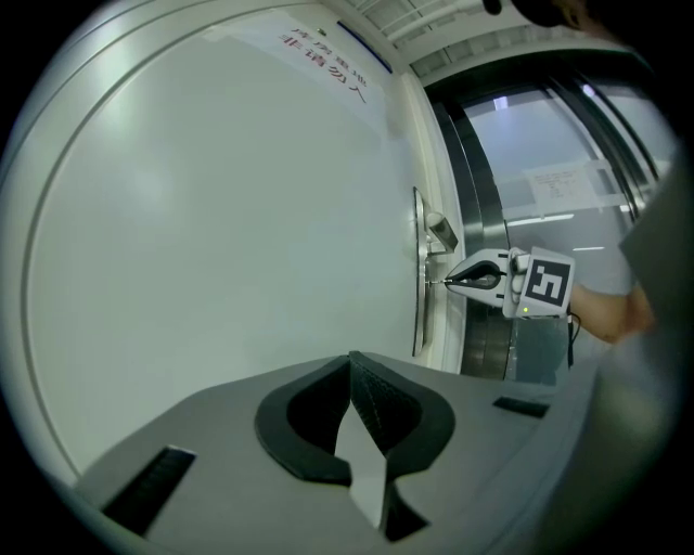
pixel 272,210 z distance from camera: 4in
depth to pixel 448,203: 15in
pixel 203,267 camera depth: 3in
nearer to lens (pixel 317,147 / pixel 419,237): Pixel 317,147
distance camera to pixel 222,168: 3in
pixel 326,233 camera depth: 6in
pixel 448,203 → pixel 317,147 length: 15in
